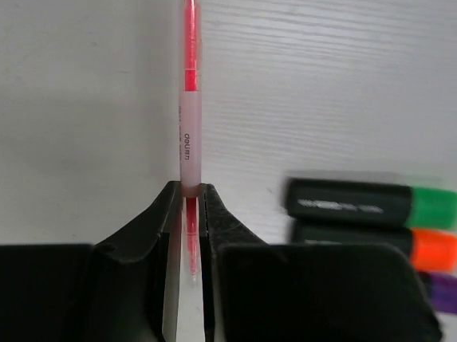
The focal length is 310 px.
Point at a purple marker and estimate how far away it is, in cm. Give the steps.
Pixel: (439, 285)
Opposite edges: (438, 274), (438, 311)
Apparent size = 311 - 274 = 37 px
Real size ≈ 2.5 cm
Depth = focal length × real size / apparent size = 310 × 2.5 / 37 = 20.9 cm
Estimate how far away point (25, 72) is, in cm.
16.7
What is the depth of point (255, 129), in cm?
18.5
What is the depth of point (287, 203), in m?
0.185
